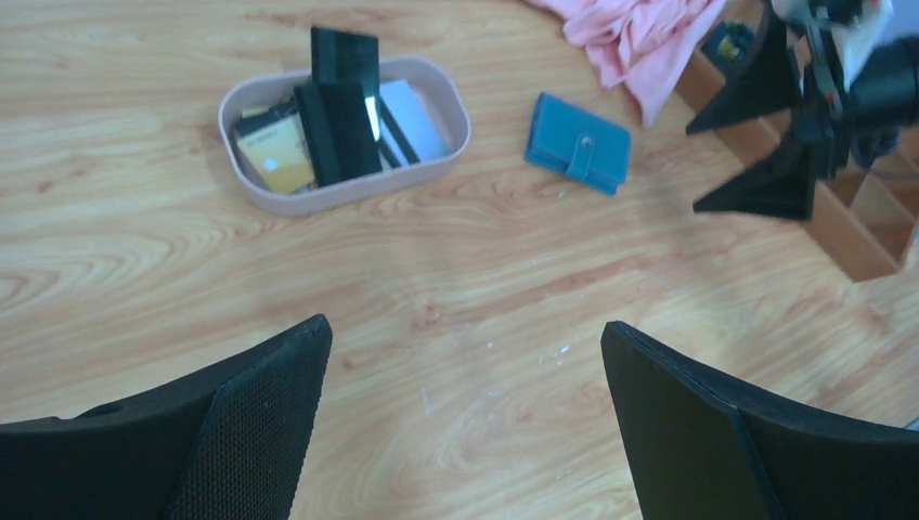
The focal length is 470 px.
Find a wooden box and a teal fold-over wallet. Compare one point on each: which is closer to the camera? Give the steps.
Wooden box: pixel (859, 226), depth ≈ 52.1 cm
Teal fold-over wallet: pixel (579, 145), depth ≈ 45.7 cm
Compare the depths: 45.7 < 52.1
Closer: teal fold-over wallet
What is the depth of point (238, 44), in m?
0.40
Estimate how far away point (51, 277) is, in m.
0.31
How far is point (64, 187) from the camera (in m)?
0.33
